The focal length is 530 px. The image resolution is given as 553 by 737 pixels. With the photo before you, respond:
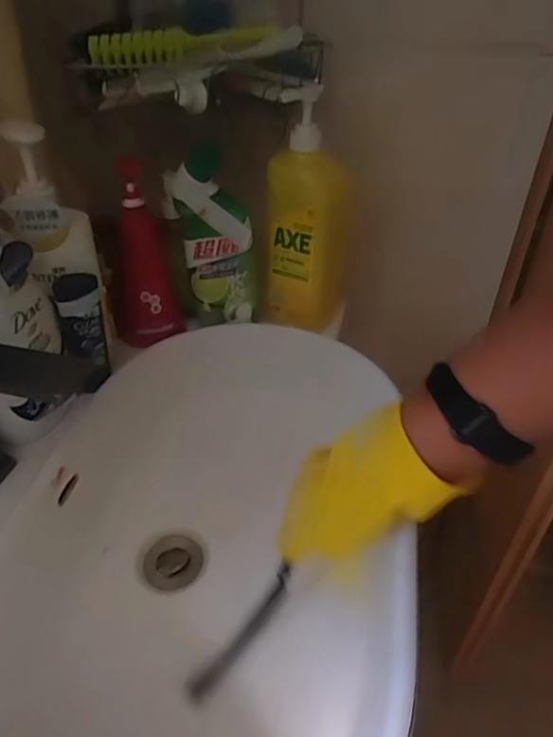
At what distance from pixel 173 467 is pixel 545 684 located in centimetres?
105.2

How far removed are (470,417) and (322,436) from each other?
29.8 centimetres

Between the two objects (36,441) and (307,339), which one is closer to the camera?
(36,441)

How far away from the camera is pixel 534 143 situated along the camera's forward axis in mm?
1100

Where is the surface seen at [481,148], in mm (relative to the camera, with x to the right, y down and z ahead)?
(425, -456, 1095)

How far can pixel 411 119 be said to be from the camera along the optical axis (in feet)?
2.931

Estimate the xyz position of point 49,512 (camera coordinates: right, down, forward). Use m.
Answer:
(-0.230, 0.145, 0.536)

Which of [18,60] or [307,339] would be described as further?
[307,339]

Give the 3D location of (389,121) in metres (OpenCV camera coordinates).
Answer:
(0.196, -0.428, 0.917)

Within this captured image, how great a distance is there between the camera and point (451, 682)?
3.607 ft

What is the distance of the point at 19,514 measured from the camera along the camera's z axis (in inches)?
20.62

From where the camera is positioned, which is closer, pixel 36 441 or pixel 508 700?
pixel 36 441

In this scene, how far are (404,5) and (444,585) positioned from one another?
93.0 cm

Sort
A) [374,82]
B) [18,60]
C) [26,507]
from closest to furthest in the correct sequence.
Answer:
1. [18,60]
2. [26,507]
3. [374,82]

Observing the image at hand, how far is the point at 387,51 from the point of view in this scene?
0.690m

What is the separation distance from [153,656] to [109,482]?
6.92 inches

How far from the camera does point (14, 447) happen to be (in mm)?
528

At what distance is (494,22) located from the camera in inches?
22.92

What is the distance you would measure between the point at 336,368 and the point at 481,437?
300mm

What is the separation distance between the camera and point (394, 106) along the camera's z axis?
2.820 ft

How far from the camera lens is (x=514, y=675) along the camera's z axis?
45.02 inches

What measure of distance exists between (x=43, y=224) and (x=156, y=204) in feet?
0.511

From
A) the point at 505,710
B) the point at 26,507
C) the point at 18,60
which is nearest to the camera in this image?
the point at 18,60
